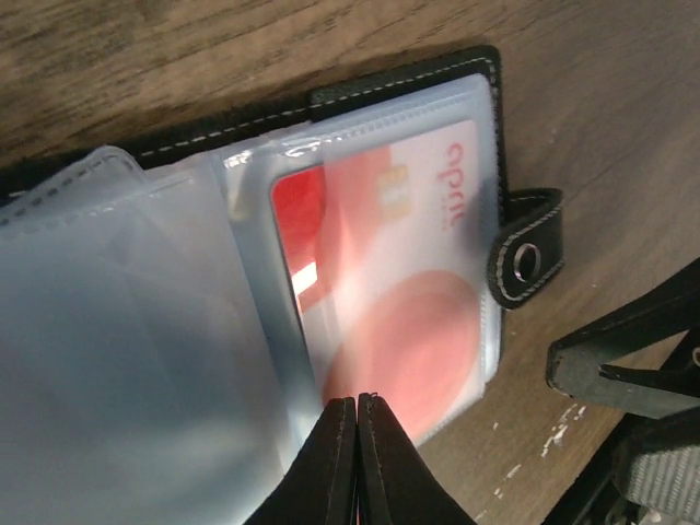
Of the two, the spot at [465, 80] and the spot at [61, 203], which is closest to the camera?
spot at [61, 203]
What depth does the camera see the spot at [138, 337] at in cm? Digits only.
6.4
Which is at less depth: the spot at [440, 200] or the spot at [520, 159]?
spot at [440, 200]
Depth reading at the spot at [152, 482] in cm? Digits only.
7.2
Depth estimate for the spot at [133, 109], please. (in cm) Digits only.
6.8
